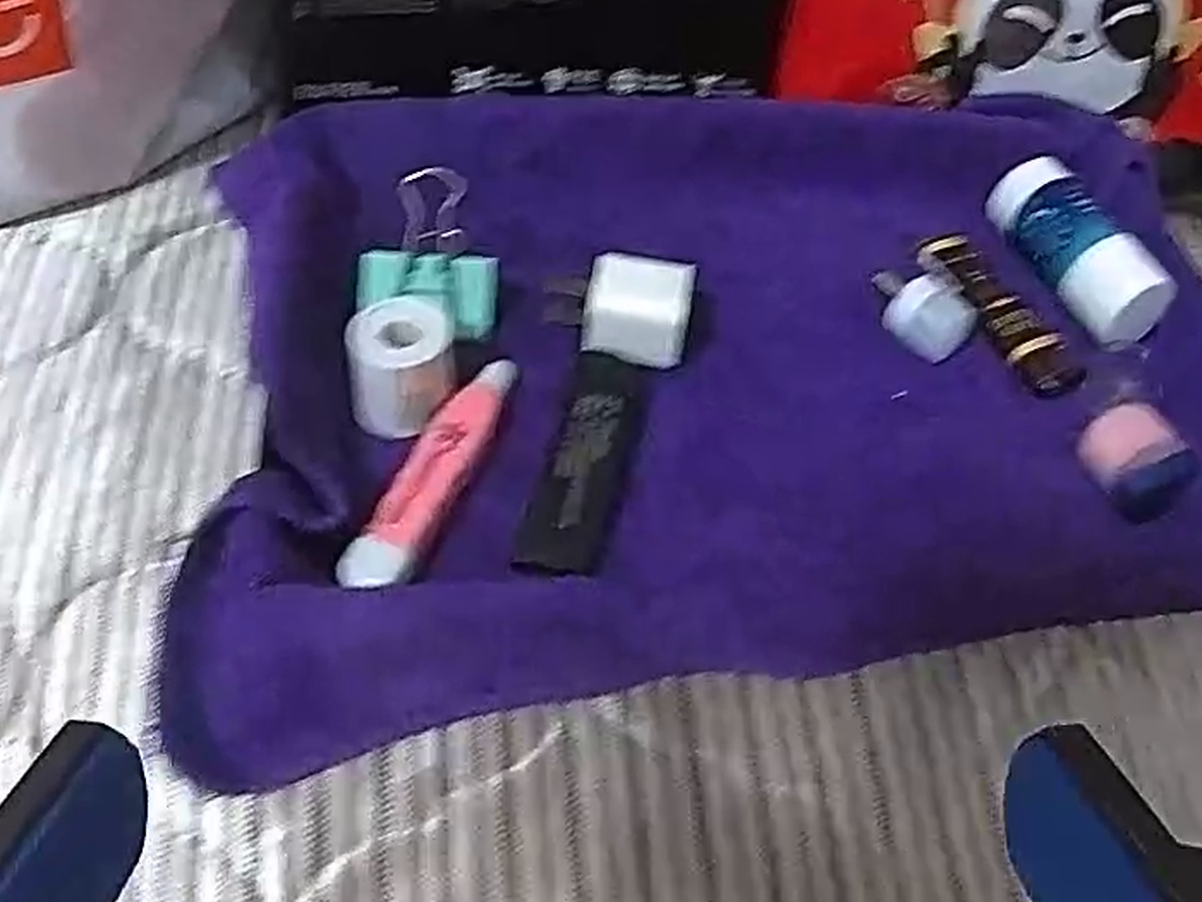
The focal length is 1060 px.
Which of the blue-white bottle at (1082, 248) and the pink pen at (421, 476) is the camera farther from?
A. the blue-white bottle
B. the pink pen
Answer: A
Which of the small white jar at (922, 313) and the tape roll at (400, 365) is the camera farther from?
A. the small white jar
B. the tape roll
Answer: A
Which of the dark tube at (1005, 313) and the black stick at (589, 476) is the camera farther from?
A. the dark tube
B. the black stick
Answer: A
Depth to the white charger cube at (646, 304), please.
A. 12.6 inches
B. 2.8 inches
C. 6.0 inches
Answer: A
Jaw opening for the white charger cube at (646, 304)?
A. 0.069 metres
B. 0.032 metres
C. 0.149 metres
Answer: B
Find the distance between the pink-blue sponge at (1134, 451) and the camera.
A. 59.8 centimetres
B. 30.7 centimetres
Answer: B
